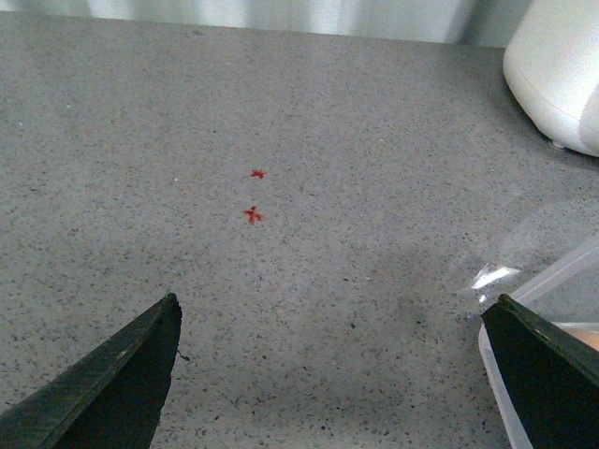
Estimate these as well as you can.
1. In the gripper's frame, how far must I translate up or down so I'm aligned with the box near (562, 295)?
4.1 inches down
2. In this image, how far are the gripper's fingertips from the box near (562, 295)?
9.6 inches
